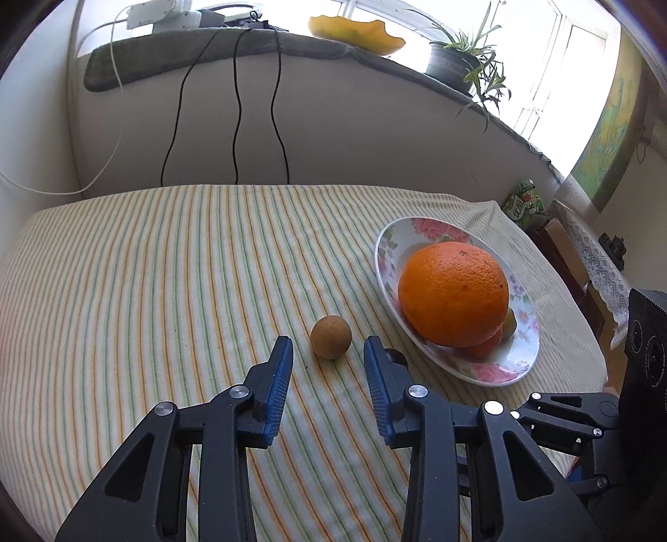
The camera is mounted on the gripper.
**Question:** For my lab report, what is the width of the small round brown fruit at column 332, row 334?
**Answer:** Something like 2.4 centimeters.

**Question:** Tell me the distance from the viewpoint to the small round brown fruit at column 332, row 334.
**Answer:** Roughly 14.3 centimeters from the viewpoint.

**Question:** How far is the small round brown fruit at column 332, row 334 to the striped cloth at column 135, row 299?
**Answer:** Around 13.6 centimeters, point to point.

